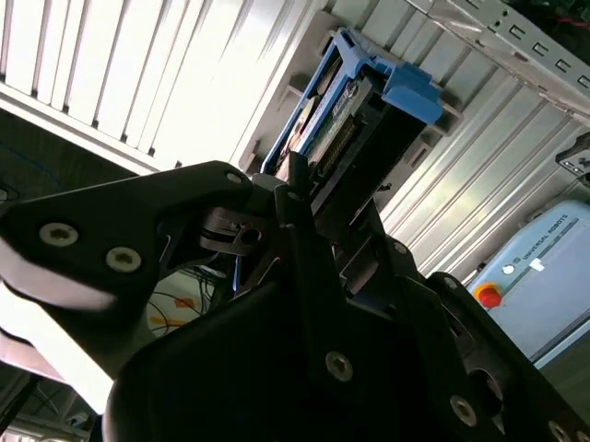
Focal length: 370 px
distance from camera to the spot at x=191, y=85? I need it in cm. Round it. 45
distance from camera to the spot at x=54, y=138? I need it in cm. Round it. 137
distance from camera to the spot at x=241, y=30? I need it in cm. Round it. 41
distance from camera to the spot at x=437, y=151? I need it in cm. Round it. 47
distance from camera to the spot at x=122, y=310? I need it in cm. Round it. 7
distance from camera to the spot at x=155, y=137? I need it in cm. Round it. 49
